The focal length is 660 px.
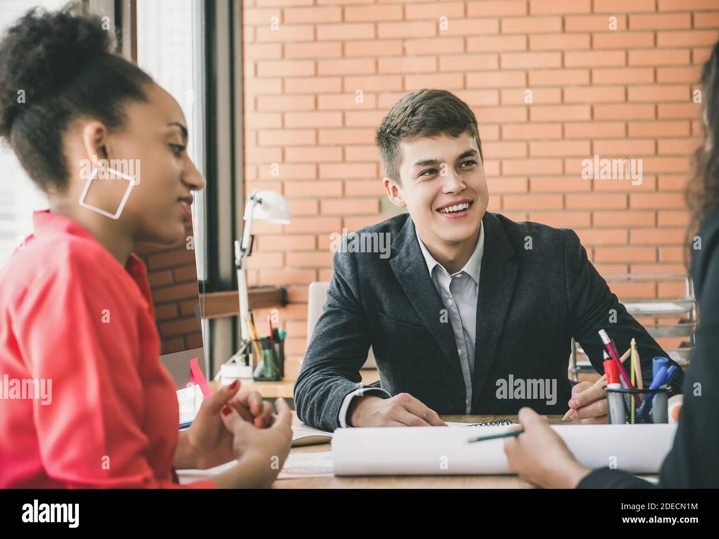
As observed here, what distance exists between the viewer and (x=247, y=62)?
301cm

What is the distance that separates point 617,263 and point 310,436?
219cm

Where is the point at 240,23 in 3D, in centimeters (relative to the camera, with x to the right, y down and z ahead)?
(-54, -112, 300)

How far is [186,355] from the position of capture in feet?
2.93

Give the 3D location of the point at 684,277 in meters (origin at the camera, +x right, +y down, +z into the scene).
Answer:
(1.33, 0.03, 2.70)

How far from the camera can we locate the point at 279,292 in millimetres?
2983

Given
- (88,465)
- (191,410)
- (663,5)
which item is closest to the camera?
(88,465)

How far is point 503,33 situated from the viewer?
9.60 ft

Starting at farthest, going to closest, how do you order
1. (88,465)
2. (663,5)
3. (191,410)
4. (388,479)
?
(663,5)
(191,410)
(388,479)
(88,465)

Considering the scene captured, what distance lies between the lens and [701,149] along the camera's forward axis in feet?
2.11

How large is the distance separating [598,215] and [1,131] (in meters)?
2.64

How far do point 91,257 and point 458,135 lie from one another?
3.15 feet

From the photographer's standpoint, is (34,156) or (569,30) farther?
(569,30)

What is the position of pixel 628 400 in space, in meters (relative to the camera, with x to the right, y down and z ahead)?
(0.38, 0.18, 0.92)

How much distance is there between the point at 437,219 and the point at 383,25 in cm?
183

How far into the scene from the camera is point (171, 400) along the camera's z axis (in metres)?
0.64

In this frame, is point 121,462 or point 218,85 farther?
point 218,85

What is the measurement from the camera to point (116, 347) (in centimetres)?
56

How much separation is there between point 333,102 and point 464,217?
1744 mm

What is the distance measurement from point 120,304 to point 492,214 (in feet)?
3.93

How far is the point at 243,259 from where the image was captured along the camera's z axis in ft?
7.90

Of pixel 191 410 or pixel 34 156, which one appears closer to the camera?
pixel 34 156

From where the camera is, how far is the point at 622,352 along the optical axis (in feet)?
4.40
